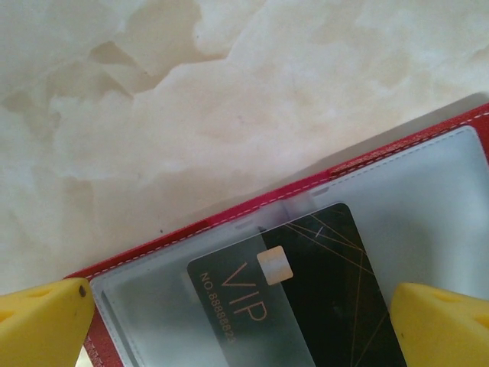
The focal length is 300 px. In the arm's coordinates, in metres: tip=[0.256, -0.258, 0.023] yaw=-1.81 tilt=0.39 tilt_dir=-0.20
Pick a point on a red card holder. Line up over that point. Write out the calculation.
Red card holder: at (416, 189)
Going straight down, the gripper lands at: (242, 289)
Offset right in the picture ≈ 0.056 m
Offset up in the picture ≈ 0.033 m
Picture right, in the arm's axes = (cos(yaw), sin(yaw)) = (cos(-1.81), sin(-1.81)) = (-0.237, -0.972)
Picture up, in the arm's axes = (-sin(yaw), cos(yaw)) = (0.972, -0.237)
Move = offset right × picture right + offset up × picture up = 0.056 × (-0.237, -0.972) + 0.033 × (0.972, -0.237) = (0.019, -0.062) m
New position = tip + move = (0.256, -0.258) + (0.019, -0.062) = (0.275, -0.320) m
Distance to move = √(0.019² + (-0.062)²) = 0.065 m
Lined up before moving (within 0.02 m)? 0.065 ≥ 0.02, so no
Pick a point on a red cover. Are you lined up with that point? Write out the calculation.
Red cover: at (99, 344)
Going straight down, the gripper lands at: (242, 289)
Offset right in the picture ≈ -0.051 m
Offset up in the picture ≈ -0.024 m
Picture right, in the arm's axes = (cos(yaw), sin(yaw)) = (cos(-1.81), sin(-1.81)) = (-0.237, -0.972)
Picture up, in the arm's axes = (-sin(yaw), cos(yaw)) = (0.972, -0.237)
Move = offset right × picture right + offset up × picture up = -0.051 × (-0.237, -0.972) + (-0.024) × (0.972, -0.237) = (-0.011, 0.055) m
New position = tip + move = (0.256, -0.258) + (-0.011, 0.055) = (0.245, -0.203) m
Distance to move = √((-0.011)² + 0.055²) = 0.056 m
Lined up (within 0.02 m)? 0.056 ≥ 0.02, so no
